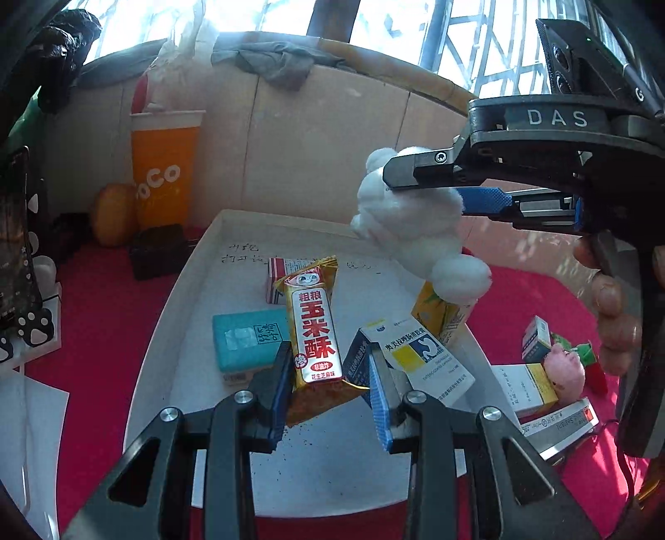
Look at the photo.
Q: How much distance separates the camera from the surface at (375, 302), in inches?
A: The surface at (375, 302) sits about 11.2 in away.
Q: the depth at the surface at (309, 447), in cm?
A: Roughly 14.1 cm from the viewpoint.
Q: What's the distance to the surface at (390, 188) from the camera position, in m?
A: That's 0.129 m.
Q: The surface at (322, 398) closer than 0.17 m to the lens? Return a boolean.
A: true
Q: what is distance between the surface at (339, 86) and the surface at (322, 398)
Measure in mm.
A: Close to 337 mm.
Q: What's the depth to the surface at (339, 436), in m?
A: It's roughly 0.152 m from the lens.
